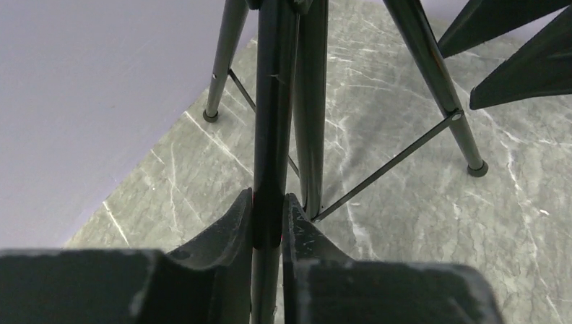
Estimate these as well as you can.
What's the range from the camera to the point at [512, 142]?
The depth is 35.6 cm.

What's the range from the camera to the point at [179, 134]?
The depth is 40.2 cm.

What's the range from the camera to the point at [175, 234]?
The depth is 33.3 cm.

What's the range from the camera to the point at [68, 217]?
The depth is 33.5 cm.

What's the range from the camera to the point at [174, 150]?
The depth is 38.9 cm.

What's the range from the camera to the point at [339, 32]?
The depth is 48.0 cm.

